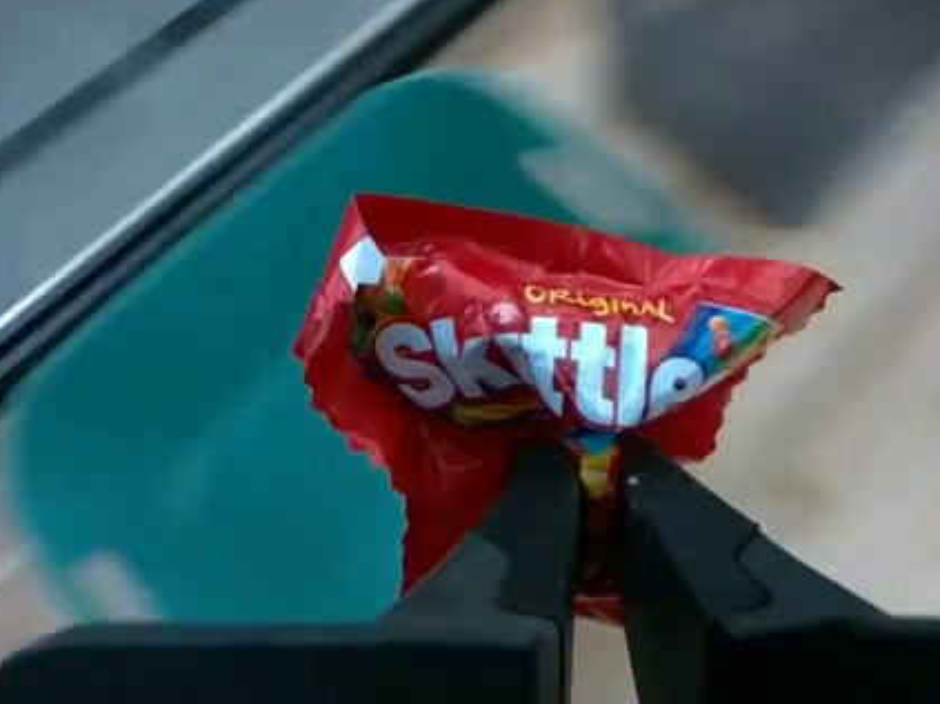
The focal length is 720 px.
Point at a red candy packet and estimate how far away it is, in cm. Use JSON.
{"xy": [505, 329], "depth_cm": 9.1}
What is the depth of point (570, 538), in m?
0.07
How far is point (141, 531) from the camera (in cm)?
25.5
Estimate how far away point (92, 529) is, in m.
0.23
